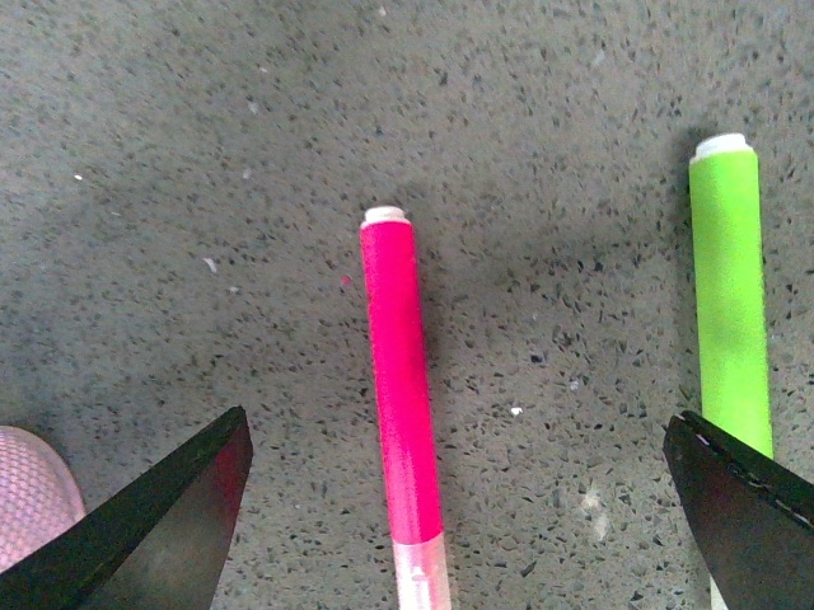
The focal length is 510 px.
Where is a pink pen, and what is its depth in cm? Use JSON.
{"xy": [388, 244], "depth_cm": 14.6}
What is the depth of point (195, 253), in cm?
17.8
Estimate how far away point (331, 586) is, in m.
0.158
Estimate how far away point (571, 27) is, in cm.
14.8
